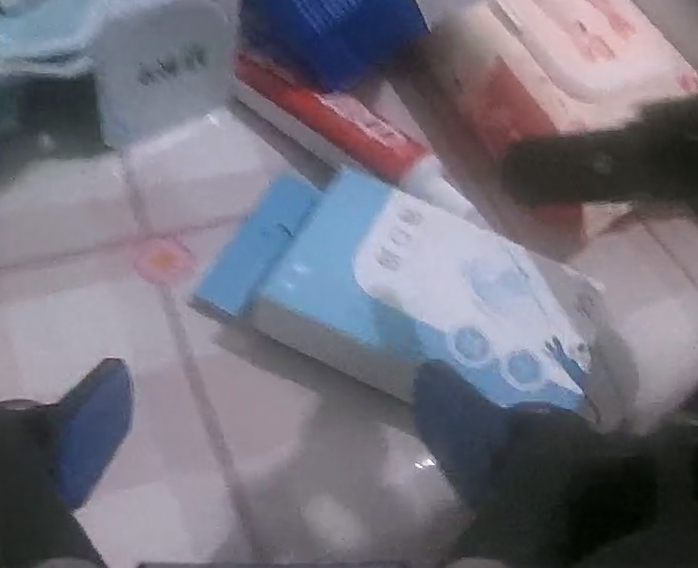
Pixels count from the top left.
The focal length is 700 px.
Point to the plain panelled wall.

I can't find the plain panelled wall in this picture.

So how far away from us is the point at [175, 362] in this picture? Answer in cm.

23.0 cm

Compute the norm of the vector from the point at [344, 532] to the blue-white plaster box seen at [417, 311]. Answer in cm.

7.6 cm

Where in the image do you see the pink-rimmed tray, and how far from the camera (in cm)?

There isn't a pink-rimmed tray in this view.

